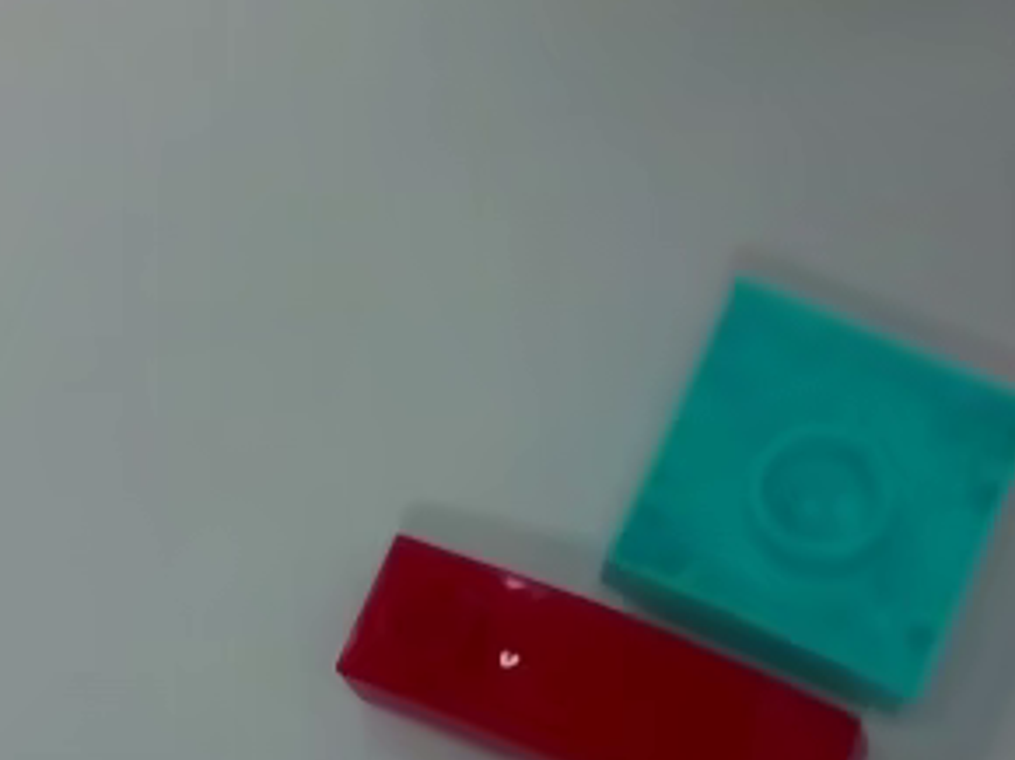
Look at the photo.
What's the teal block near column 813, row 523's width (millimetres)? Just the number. 31
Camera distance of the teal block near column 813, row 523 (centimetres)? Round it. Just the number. 20
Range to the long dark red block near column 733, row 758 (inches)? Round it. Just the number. 8
